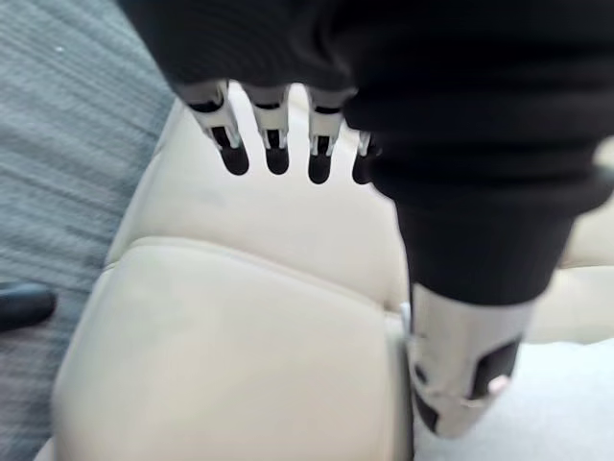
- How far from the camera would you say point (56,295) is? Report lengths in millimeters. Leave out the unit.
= 460
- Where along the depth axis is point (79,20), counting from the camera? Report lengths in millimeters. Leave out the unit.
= 586
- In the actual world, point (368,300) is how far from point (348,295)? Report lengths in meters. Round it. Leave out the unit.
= 0.04
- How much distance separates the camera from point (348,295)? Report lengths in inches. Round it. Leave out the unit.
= 13
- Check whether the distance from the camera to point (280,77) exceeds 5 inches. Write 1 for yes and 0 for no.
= 0
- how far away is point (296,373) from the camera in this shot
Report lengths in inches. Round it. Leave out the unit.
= 10
